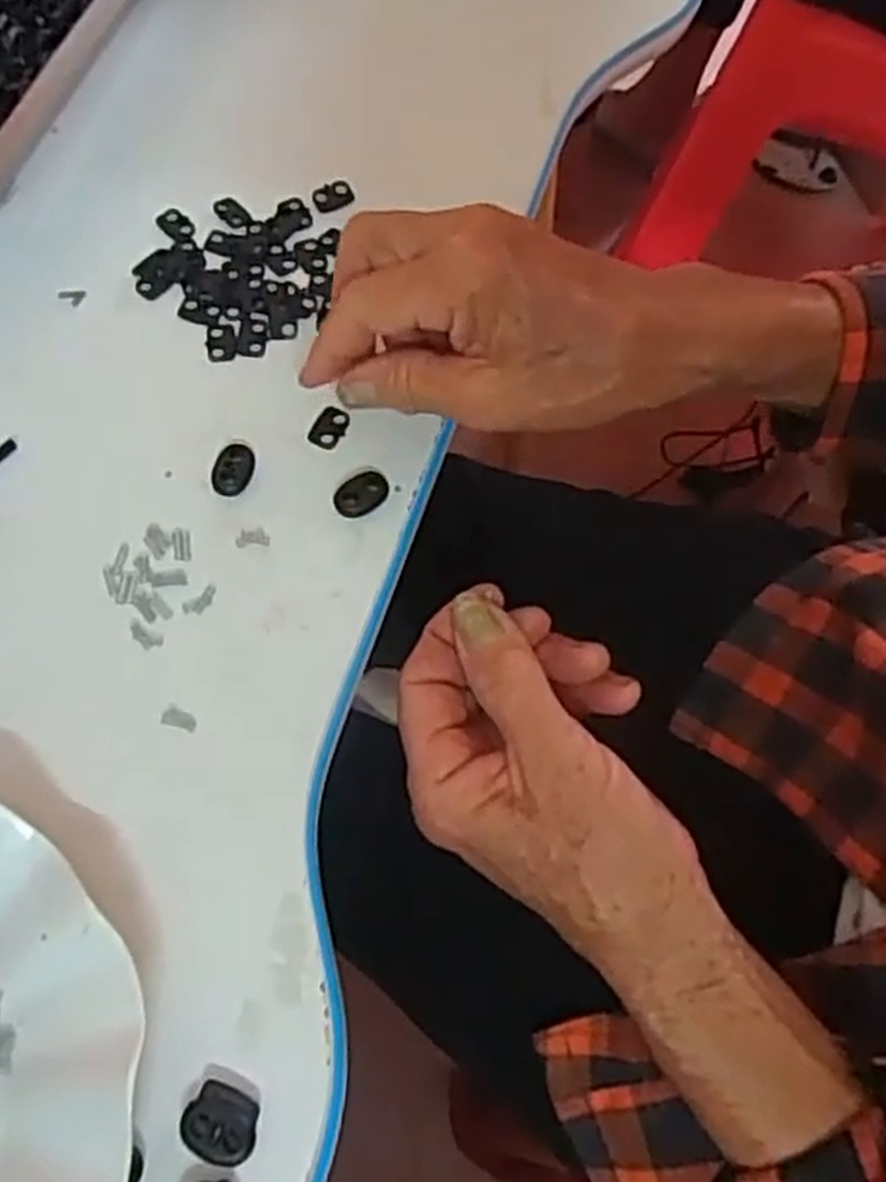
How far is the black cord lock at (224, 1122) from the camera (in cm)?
27.7
